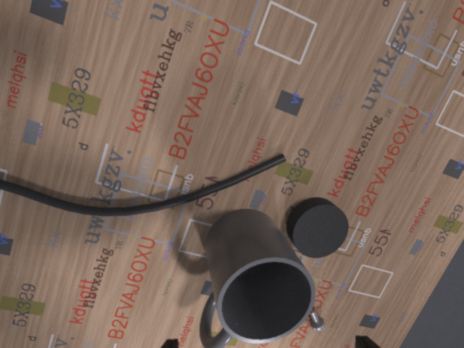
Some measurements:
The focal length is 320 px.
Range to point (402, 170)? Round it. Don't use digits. Twelve inches.
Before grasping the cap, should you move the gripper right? Yes.
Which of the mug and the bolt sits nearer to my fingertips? The mug.
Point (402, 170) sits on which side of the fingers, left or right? Right.
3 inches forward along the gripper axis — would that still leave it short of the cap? Yes.
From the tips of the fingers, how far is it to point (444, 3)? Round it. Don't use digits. Eleven inches.
